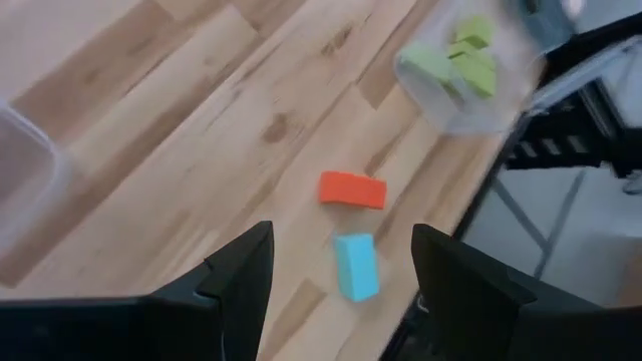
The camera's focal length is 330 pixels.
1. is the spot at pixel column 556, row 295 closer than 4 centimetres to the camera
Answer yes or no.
No
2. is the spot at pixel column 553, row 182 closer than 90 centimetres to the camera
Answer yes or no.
No
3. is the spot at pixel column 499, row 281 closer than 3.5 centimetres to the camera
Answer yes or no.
No
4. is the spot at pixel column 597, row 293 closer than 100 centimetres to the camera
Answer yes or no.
No
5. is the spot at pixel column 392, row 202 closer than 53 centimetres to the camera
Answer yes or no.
Yes
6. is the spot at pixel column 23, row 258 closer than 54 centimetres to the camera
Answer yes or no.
Yes
